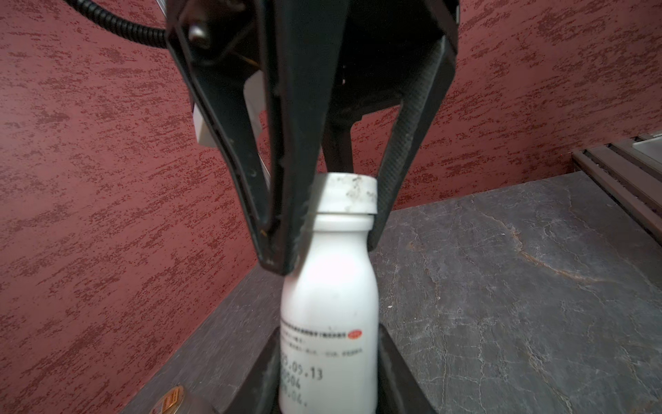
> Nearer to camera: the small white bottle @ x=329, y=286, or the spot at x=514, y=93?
The small white bottle @ x=329, y=286.
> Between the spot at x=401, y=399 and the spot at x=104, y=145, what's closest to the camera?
The spot at x=401, y=399.
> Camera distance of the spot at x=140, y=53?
About 55.3 cm.
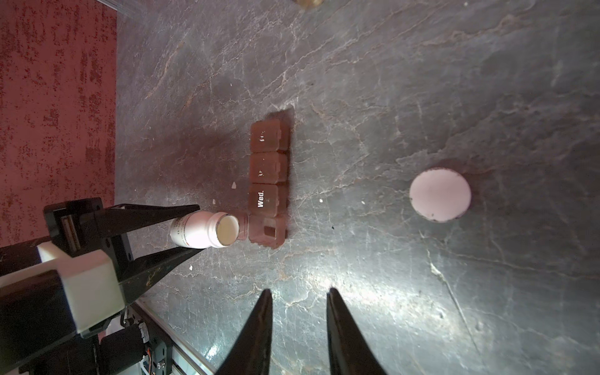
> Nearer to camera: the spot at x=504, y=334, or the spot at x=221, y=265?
The spot at x=504, y=334.
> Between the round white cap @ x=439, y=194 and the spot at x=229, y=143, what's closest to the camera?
The round white cap @ x=439, y=194.
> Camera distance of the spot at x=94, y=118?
About 58.2 cm.
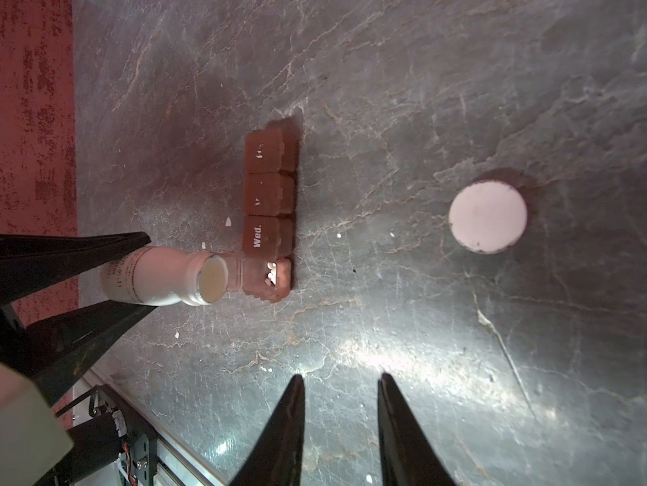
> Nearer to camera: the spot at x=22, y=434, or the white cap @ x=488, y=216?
The spot at x=22, y=434.
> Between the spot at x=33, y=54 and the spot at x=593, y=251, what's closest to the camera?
The spot at x=593, y=251.
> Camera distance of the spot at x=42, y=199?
About 58.0 cm.
